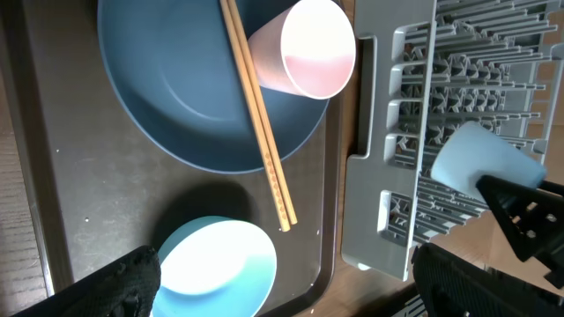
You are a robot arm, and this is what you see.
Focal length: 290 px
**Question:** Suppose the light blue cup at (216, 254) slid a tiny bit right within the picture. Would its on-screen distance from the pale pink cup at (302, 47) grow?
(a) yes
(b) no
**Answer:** (b) no

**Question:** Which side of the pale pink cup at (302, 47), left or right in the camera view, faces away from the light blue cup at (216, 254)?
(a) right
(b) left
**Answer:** (a) right

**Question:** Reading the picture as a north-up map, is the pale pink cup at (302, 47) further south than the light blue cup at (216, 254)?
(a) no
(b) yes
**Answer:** (a) no

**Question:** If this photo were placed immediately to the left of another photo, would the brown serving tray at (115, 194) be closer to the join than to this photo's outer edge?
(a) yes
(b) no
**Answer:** (b) no

